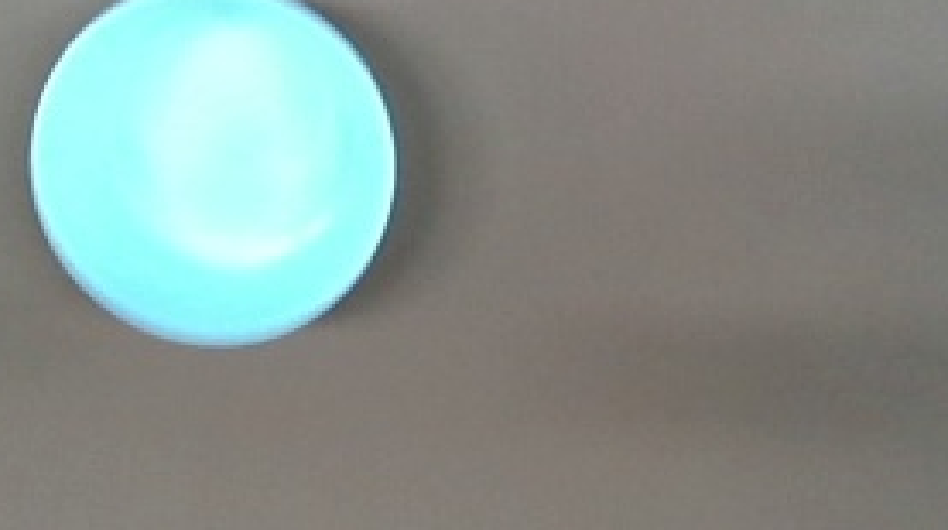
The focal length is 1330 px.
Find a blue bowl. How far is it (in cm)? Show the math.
Position in the image: (213, 162)
Endpoints: (29, 162), (398, 162)
Size in the image = 398 - 29 = 369 px
Real size ≈ 12.2 cm
Distance from the camera = focal length × real size / size in the image = 1330 × 12.2 / 369 = 44.0 cm
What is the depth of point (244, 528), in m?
0.504
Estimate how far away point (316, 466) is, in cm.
49.7
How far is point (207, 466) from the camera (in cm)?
50.0
